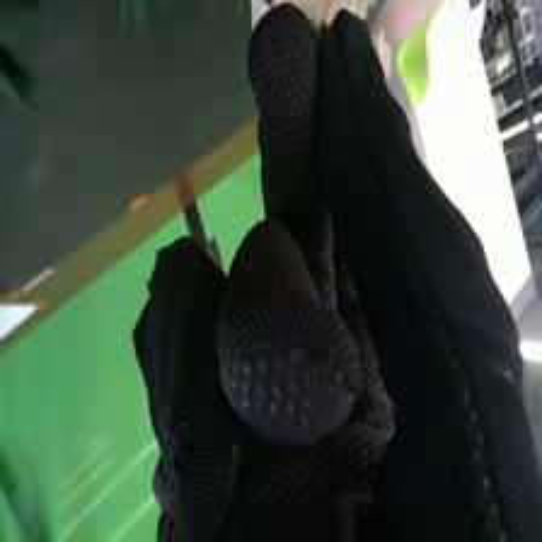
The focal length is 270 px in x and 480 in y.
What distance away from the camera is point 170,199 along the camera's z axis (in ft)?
1.12

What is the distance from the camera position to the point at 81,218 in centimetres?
22.2

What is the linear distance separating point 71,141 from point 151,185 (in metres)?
0.12

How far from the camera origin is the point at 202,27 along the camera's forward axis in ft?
0.52

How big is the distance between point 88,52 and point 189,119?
0.348ft

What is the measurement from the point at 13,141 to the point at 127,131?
0.06m

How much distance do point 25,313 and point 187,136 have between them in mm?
214

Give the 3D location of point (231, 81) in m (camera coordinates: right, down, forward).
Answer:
(-0.035, -0.087, 0.224)

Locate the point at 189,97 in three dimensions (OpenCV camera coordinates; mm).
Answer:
(-62, -72, 202)

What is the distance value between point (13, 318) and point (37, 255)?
0.341 ft

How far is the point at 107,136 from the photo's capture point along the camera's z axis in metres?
0.17

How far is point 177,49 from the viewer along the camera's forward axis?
6.19 inches

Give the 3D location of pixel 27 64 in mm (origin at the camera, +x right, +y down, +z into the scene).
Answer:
(-98, -46, 108)

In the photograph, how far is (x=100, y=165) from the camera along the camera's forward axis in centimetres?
18.8

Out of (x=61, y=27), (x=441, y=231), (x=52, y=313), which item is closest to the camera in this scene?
(x=441, y=231)

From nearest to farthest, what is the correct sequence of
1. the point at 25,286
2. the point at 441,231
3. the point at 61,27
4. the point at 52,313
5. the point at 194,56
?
the point at 441,231
the point at 61,27
the point at 194,56
the point at 25,286
the point at 52,313

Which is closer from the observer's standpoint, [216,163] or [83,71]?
[83,71]

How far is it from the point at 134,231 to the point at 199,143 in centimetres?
12.3

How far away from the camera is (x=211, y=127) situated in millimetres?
265

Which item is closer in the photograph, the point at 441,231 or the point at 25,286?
the point at 441,231

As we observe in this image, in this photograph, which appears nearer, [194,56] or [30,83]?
[30,83]

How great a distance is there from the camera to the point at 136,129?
18.7cm

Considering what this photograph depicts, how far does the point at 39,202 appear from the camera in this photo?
0.17 m
